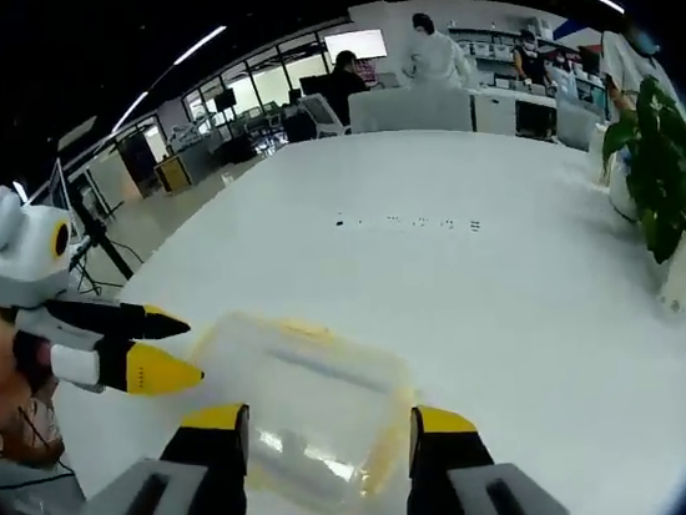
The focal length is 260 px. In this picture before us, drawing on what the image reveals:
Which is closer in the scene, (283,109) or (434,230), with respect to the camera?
(434,230)

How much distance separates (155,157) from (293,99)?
3767 millimetres

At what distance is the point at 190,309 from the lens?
1.130ft

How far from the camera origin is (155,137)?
182.53 inches

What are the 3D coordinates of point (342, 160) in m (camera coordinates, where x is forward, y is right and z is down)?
(0.689, 0.001, -0.269)

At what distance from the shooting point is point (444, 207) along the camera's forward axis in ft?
1.32

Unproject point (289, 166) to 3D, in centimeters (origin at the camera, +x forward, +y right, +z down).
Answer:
(75.6, -15.7, -28.0)

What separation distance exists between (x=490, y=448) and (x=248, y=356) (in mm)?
256

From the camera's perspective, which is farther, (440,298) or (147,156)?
(147,156)

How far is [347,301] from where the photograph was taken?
0.29 metres

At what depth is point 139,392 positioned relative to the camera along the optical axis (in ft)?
0.33

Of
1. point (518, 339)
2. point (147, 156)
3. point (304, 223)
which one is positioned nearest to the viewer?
point (518, 339)

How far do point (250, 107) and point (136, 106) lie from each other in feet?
9.45

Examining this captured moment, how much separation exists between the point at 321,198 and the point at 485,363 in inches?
16.53

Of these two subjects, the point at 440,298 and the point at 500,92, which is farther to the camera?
the point at 500,92

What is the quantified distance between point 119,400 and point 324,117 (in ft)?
6.99

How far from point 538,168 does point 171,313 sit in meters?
0.80

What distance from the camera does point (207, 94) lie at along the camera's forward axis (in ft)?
15.48

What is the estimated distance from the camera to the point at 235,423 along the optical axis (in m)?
0.08

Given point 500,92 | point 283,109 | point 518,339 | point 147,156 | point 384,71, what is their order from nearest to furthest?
point 518,339 < point 500,92 < point 384,71 < point 283,109 < point 147,156

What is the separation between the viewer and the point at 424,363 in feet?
0.71

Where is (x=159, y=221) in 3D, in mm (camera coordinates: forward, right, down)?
(3119, -2652, -592)

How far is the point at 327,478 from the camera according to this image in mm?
151
